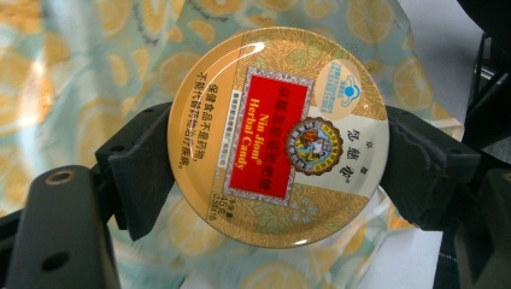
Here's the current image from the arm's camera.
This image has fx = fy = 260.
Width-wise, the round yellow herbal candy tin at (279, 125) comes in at 2.5 inches.
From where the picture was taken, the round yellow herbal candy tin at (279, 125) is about 2.9 inches away.
